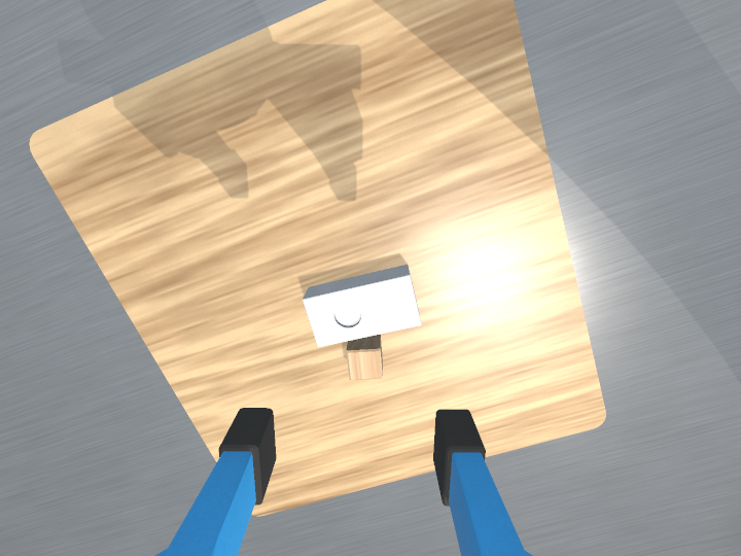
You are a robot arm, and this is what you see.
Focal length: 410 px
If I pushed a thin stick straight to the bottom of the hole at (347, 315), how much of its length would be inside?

0.3 centimeters

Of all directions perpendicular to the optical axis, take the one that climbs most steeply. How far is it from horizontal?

19°

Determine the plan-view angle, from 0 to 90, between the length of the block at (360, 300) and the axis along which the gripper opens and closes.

15°

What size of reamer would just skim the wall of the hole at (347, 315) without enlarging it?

1.7 centimeters

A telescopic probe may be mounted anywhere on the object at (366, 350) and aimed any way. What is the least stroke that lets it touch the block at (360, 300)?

0.7 centimeters

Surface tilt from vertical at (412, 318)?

90°

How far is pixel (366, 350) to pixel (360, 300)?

3.6 centimeters

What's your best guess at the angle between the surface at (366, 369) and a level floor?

0°

